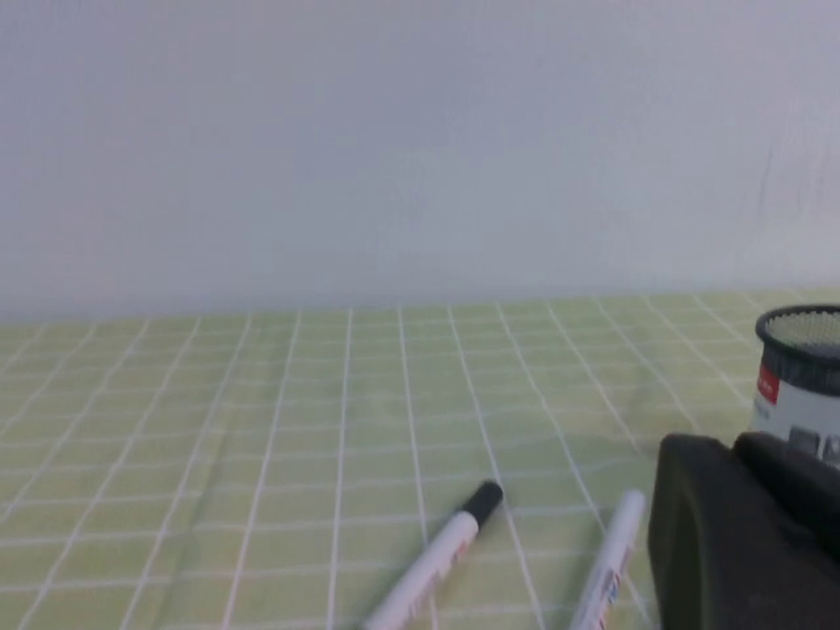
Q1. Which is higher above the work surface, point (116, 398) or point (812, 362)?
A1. point (812, 362)

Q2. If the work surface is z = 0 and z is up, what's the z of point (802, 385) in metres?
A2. 0.077 m

